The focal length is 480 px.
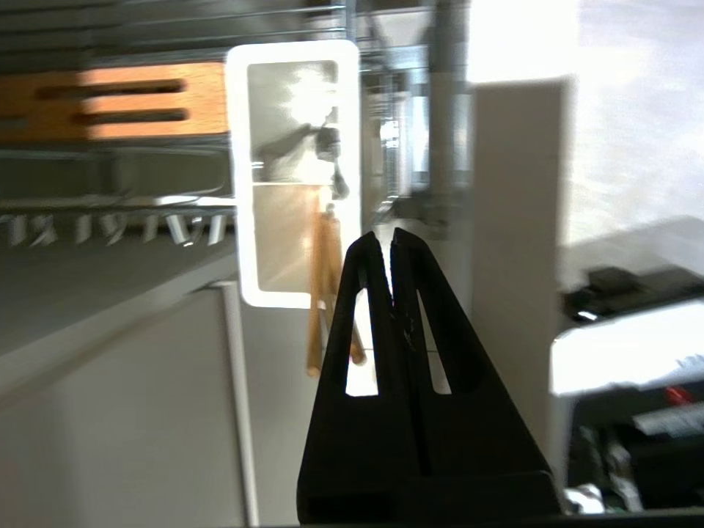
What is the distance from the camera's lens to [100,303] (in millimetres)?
365

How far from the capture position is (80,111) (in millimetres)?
352

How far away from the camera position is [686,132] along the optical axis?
76.9 cm

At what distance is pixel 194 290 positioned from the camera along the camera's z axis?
1.571 feet

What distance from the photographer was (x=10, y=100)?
0.357 m

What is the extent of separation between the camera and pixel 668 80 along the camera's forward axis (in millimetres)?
746

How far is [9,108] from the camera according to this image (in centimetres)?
35.8

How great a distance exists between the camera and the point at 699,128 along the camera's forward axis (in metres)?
0.764
